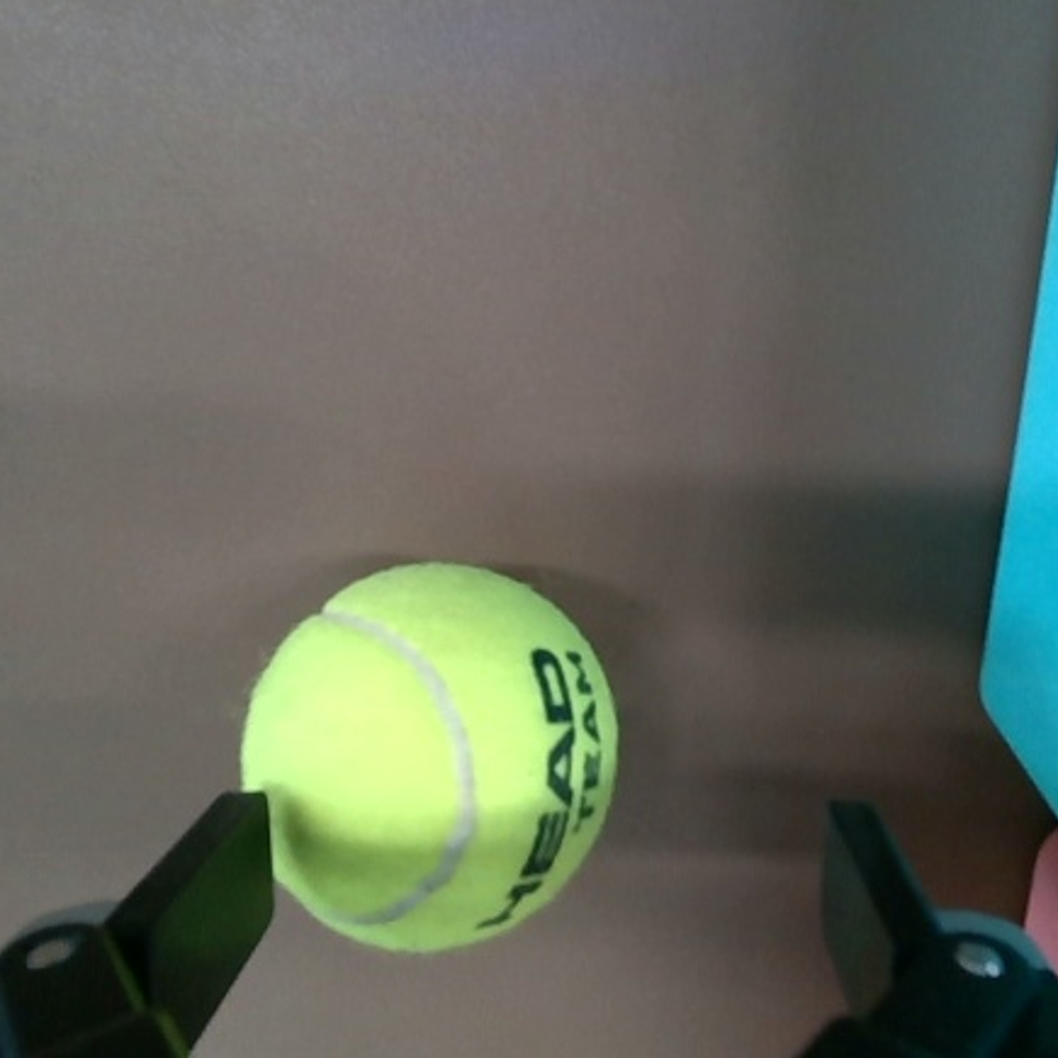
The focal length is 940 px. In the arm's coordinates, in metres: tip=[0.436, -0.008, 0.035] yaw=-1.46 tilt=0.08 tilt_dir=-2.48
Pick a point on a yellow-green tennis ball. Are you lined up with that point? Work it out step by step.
Yellow-green tennis ball: at (429, 730)
Going straight down, the gripper lands at: (554, 820)
Error right in the image ≈ -0.019 m
Error up in the image ≈ 0.022 m
Image right, in the arm's axes = (cos(yaw), sin(yaw)) = (cos(-1.46), sin(-1.46)) = (0.111, -0.994)
Image up, in the arm's axes = (-sin(yaw), cos(yaw)) = (0.994, 0.111)
Move = error right · image right + error up · image up = -0.019 · (0.111, -0.994) + 0.022 · (0.994, 0.111) = (0.020, 0.021) m
New position = tip + move = (0.436, -0.008) + (0.020, 0.021) = (0.456, 0.013) m
Distance to move = √(0.020² + 0.021²) = 0.029 m
Lined up (within 0.02 m)? 0.029 ≥ 0.02, so no
